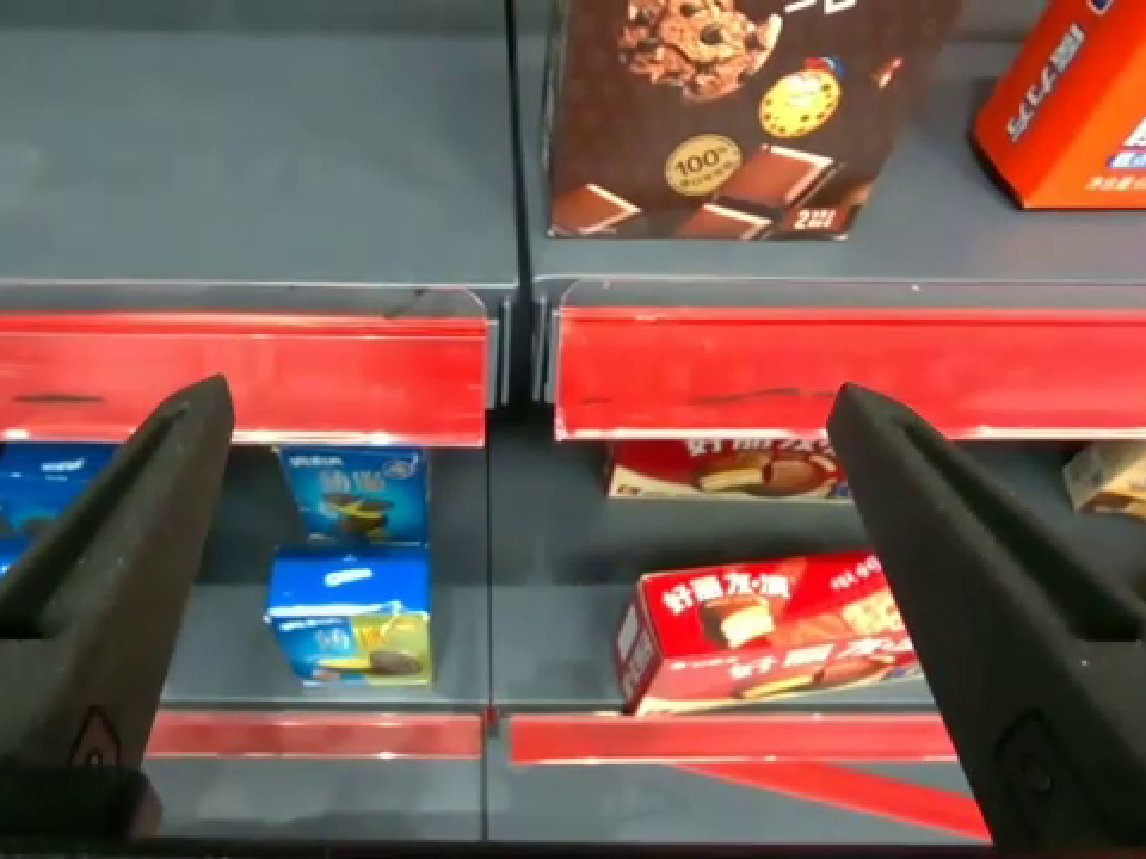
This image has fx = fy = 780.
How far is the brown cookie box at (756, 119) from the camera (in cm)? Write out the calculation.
Actual size: about 9.3 cm
Edges: (547, 119), (903, 119)
Apparent size = 903 - 547 = 356 px
Distance from the camera = focal length * actual size / apparent size = 780 * 9.3 / 356 = 20.4 cm
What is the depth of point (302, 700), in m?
0.545
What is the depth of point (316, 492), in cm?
55.4
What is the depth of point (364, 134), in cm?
28.0
